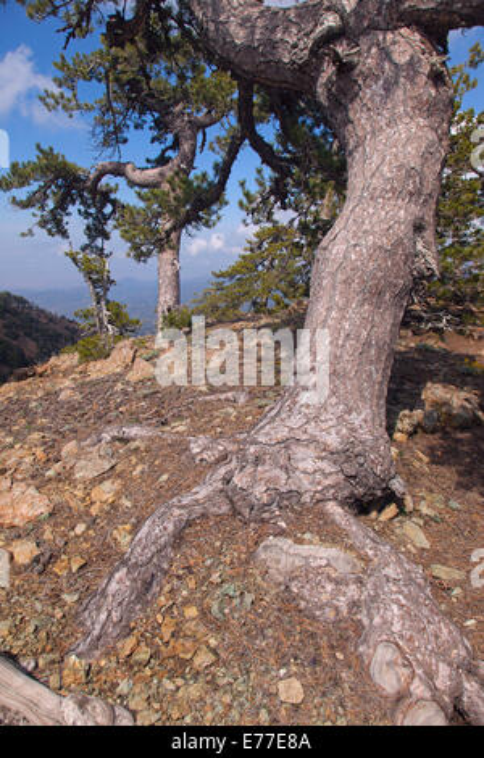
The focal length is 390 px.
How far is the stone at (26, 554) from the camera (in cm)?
305.7
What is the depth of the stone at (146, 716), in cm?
190.6
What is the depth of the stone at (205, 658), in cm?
212.3
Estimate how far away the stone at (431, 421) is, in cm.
449.2
